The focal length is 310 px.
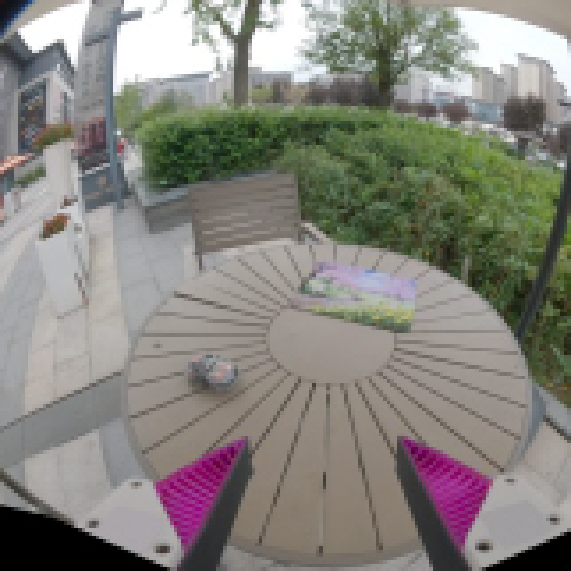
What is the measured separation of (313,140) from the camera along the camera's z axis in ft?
12.408

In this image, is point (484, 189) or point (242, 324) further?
point (484, 189)

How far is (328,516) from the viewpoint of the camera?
12.07 inches

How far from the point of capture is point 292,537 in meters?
0.284

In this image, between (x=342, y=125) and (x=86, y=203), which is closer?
(x=342, y=125)

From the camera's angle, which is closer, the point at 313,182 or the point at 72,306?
the point at 72,306

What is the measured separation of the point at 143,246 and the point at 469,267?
117.01 inches

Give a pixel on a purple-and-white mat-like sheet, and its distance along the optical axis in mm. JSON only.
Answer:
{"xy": [370, 285], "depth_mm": 739}

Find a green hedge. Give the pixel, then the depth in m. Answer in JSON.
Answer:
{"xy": [533, 232], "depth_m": 1.331}

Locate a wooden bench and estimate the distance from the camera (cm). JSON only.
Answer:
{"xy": [242, 211], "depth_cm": 134.4}

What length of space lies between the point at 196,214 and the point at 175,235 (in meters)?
2.030

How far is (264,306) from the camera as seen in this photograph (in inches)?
27.26

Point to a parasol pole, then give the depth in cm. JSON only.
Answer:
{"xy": [569, 179], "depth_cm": 63.2}

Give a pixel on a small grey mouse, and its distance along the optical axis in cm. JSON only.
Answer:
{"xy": [214, 370], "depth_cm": 50.0}

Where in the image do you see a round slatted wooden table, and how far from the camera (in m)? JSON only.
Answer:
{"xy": [338, 409], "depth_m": 0.451}

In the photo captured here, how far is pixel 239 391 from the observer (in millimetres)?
494

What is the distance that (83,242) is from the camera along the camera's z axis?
2.689 meters

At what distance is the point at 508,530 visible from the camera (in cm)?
4.9

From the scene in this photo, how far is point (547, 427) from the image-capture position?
1051mm

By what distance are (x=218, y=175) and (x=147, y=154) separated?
0.978 metres

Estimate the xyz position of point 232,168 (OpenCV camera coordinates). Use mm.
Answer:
(-690, -1467, 3652)

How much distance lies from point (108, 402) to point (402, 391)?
5.107 ft

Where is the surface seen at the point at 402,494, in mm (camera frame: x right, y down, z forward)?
(148, 274, 319)
